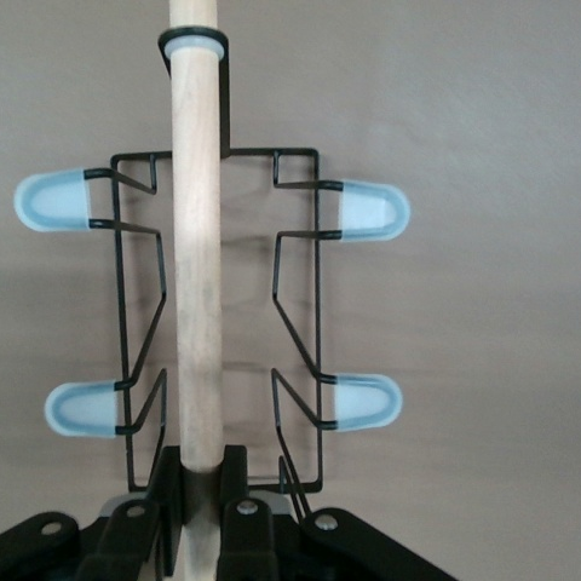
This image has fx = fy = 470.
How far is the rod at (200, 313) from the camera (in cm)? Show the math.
Physical size ≈ 1.3 cm
Endpoints: (176, 314), (220, 313)
Apparent size = √((220 − 176)² + (314 − 313)²) = 44 px
Depth = focal length × physical size / apparent size = 470 × 1.3 / 44 = 13.9 cm
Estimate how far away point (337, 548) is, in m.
0.10
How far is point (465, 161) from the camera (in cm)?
29.9
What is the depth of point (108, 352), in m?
0.33
